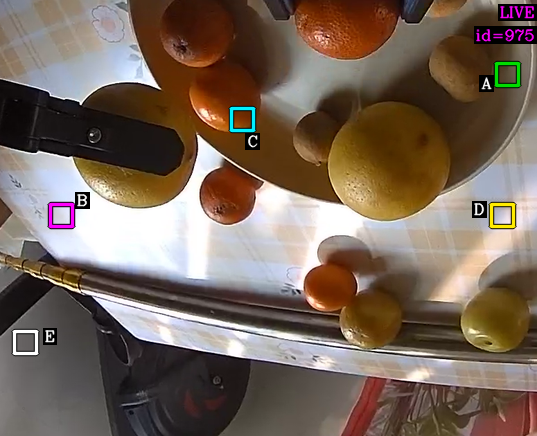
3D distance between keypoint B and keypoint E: 96.1 cm
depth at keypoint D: 27.9 cm
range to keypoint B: 53.8 cm
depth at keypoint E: 130.5 cm
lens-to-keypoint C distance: 26.5 cm
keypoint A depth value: 19.2 cm
